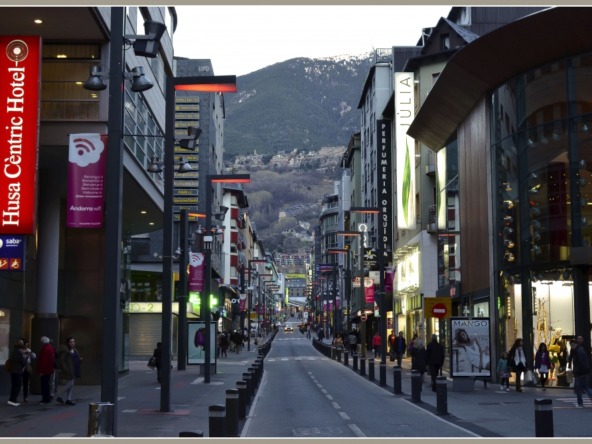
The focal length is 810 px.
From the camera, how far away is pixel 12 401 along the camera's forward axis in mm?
20201

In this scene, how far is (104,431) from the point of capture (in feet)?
33.9

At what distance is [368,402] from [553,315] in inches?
322

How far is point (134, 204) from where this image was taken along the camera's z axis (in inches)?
1232

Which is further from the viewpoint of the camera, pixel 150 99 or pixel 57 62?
pixel 150 99

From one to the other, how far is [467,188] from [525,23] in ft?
31.9

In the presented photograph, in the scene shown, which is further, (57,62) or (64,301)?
(64,301)

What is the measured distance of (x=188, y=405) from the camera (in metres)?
20.6

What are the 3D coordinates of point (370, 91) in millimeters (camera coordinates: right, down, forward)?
(6668, -11617, 72142)

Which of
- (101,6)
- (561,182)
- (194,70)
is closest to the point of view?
(101,6)

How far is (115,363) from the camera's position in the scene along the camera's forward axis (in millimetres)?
13758

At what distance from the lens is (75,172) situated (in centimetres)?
1547

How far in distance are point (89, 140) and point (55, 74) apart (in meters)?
8.49

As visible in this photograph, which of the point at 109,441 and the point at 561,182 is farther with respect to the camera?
the point at 561,182

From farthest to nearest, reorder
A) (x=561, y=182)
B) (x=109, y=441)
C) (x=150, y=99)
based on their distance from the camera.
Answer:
(x=150, y=99)
(x=561, y=182)
(x=109, y=441)

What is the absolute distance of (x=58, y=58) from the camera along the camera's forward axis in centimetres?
2303

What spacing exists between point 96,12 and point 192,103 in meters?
44.2

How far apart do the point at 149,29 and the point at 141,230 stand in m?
24.9

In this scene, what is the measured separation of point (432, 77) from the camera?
1931 inches

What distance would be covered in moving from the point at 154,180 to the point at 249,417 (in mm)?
15152

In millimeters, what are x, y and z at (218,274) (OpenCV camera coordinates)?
(-7055, 4744, 73045)

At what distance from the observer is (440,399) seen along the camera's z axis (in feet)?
59.2

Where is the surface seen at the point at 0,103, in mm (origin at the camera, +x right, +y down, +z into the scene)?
(-7019, -2804, 19155)
